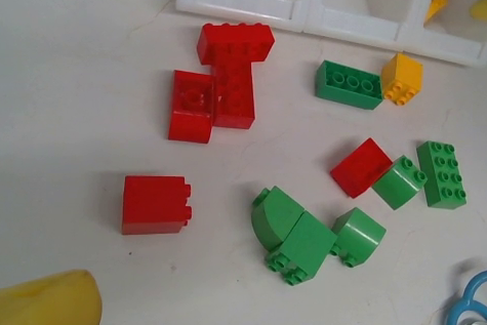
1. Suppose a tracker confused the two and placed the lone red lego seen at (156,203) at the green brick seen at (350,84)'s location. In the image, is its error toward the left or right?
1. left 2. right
2
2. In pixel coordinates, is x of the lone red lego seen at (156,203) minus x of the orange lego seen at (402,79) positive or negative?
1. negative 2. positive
1
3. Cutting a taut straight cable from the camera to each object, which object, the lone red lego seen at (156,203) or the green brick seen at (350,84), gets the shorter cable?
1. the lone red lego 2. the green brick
1
